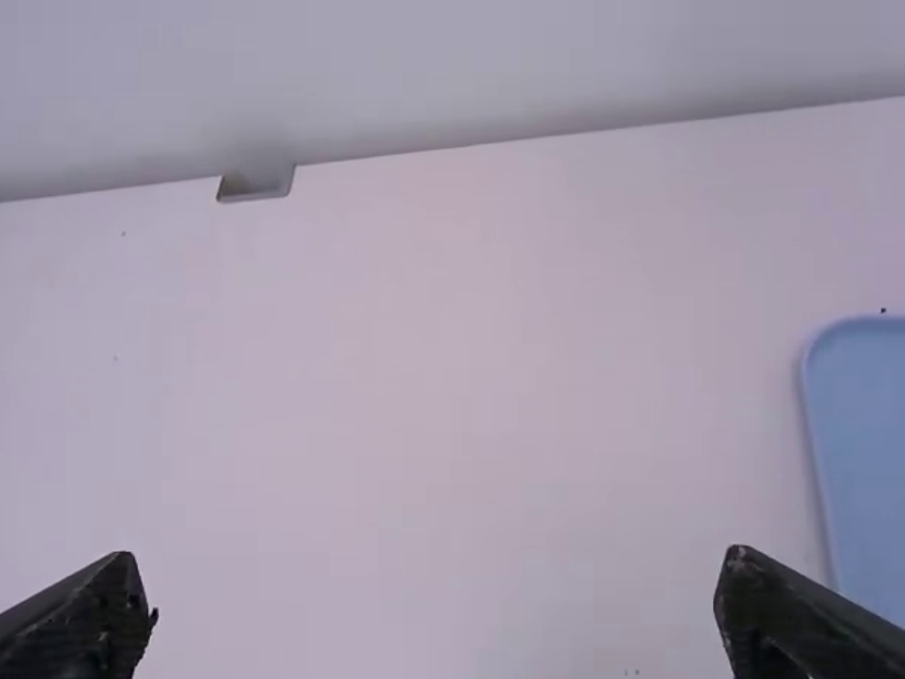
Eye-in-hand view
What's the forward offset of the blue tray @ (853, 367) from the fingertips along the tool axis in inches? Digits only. 8.2
